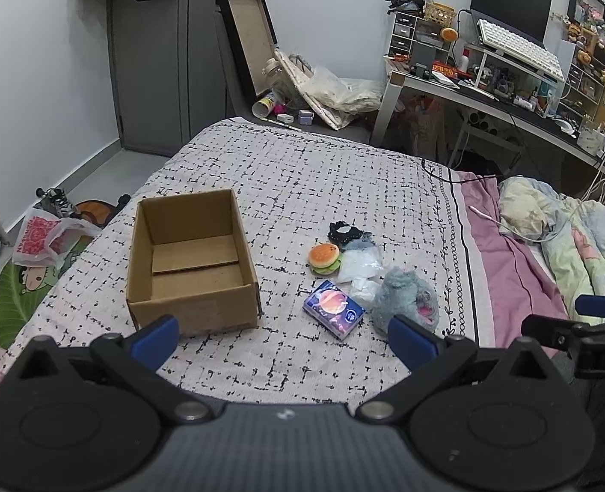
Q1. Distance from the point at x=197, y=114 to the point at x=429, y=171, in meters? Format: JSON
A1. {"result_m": 1.186}

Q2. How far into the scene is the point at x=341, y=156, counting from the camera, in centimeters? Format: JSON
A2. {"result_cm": 79.7}

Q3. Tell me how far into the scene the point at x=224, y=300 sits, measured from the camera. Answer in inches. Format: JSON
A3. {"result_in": 14.1}

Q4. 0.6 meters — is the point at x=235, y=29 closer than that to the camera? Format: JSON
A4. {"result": false}

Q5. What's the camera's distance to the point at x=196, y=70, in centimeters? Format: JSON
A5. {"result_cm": 129.4}

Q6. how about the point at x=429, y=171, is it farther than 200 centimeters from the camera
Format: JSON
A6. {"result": false}

